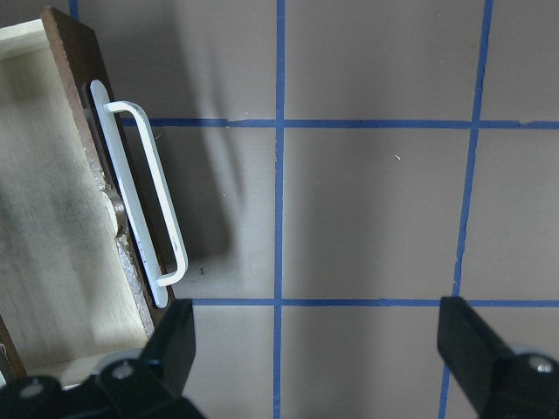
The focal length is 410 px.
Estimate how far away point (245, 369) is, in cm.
57.2
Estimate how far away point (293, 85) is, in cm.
48.4
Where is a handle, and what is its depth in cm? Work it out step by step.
Position in the image: (106, 108)
Opposite edges: (118, 101), (171, 283)
Span in the image = √((171 - 118)² + (283 - 101)²) = 190 px
Physical span ≈ 17.4 cm
Depth = focal length · physical span / span in the image = 410 · 17.4 / 190 = 37.5 cm
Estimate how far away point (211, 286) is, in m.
0.54
